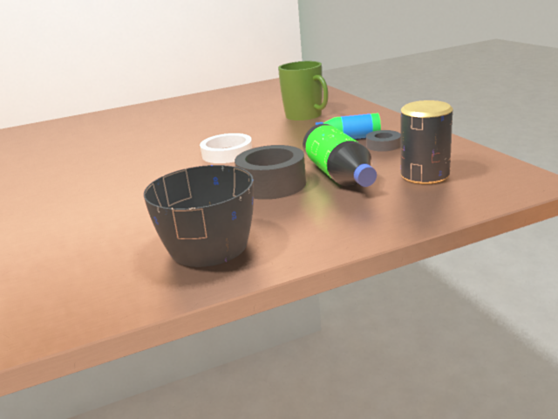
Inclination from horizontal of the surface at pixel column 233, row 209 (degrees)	85°
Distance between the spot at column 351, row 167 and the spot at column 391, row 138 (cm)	20.3 centimetres
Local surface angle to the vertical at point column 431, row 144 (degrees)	0°
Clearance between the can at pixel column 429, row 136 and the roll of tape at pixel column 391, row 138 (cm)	8.9 centimetres
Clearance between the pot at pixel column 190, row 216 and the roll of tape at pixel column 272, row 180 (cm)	8.3 centimetres
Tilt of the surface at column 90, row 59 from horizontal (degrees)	90°
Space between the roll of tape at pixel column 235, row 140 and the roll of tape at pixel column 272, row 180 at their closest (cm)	8.4 centimetres
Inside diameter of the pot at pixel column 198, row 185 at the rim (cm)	13.1 centimetres
